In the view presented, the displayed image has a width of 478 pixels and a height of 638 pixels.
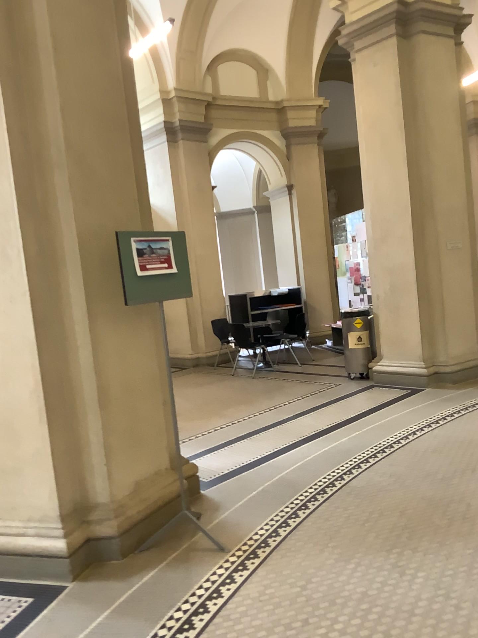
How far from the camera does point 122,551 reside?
9.73 ft

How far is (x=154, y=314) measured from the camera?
11.0ft

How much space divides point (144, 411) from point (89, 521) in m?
0.69

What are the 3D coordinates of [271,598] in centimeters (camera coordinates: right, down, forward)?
(15, 130, 244)

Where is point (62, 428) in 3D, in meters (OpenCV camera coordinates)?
(-1.00, 0.62, 2.96)

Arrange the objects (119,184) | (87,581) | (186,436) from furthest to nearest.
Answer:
(186,436), (119,184), (87,581)

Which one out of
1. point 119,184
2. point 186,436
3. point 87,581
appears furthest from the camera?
point 186,436

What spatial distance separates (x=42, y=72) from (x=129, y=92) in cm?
83

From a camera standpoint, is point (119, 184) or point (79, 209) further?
point (119, 184)

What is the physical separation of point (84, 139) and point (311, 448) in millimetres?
2917

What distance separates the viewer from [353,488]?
353 centimetres

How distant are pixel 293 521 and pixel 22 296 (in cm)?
202

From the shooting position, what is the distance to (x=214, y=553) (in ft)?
9.47

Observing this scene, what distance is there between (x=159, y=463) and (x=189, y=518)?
400mm

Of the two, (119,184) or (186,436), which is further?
(186,436)

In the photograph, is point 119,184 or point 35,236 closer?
point 35,236

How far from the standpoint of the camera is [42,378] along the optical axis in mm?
2824

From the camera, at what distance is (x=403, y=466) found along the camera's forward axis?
3803mm

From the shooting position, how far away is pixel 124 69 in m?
3.50

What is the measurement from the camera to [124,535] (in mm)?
2980

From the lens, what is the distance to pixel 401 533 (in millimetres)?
2889

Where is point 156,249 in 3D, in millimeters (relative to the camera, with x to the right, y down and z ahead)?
(-472, -385, 2996)

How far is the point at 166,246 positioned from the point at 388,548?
203 centimetres
